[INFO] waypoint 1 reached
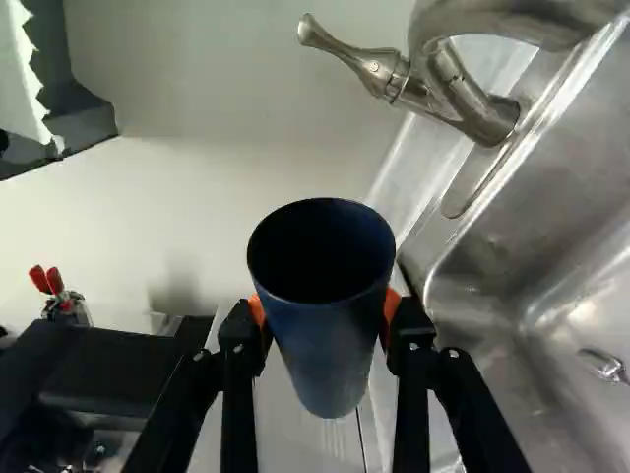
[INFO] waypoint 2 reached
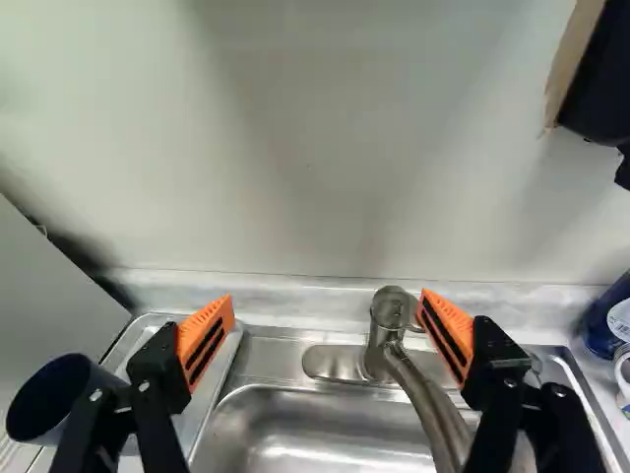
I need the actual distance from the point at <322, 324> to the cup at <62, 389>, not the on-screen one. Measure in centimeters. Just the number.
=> 36.1
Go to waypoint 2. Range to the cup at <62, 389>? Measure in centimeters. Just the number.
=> 26.7
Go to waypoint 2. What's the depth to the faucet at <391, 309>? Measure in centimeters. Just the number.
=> 26.1
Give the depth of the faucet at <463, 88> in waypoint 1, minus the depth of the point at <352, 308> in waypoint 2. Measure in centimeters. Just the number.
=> -20.7
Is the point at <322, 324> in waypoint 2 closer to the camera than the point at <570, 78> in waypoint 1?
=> No
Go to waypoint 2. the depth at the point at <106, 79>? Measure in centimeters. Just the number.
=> 23.9
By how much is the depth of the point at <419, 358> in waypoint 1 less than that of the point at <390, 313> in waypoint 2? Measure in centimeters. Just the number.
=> 14.7
